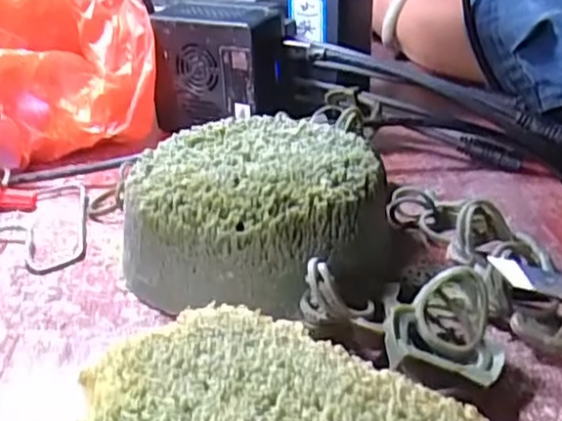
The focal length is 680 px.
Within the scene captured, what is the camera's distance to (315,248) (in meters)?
0.242

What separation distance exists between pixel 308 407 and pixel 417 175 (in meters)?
0.225

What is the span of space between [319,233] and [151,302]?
2.79 inches

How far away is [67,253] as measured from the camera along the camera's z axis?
11.66 inches

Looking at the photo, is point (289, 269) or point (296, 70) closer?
point (289, 269)

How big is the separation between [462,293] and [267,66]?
200 millimetres

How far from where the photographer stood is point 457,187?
1.133 feet

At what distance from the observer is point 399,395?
155mm

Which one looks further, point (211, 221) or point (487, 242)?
point (487, 242)

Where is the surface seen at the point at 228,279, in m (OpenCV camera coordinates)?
(-0.019, 0.025, 0.241)

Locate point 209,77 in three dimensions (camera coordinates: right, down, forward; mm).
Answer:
(-41, -77, 386)

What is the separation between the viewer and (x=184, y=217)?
24.2 cm

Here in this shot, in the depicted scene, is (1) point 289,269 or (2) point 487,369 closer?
(2) point 487,369

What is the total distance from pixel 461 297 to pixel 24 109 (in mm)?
276

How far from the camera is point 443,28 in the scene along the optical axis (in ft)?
1.674

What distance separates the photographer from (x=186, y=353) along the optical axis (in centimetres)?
17.1

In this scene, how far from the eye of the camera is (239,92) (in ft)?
1.254

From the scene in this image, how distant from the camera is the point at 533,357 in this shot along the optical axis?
229mm

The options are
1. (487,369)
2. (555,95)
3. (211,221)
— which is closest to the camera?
(487,369)

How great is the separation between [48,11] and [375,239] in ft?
0.873

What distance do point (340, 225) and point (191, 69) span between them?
18.6 centimetres

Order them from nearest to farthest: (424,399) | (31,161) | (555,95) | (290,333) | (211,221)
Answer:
(424,399) → (290,333) → (211,221) → (31,161) → (555,95)

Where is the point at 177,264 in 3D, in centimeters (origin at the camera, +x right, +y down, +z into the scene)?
(-3.8, 1.9, 24.5)
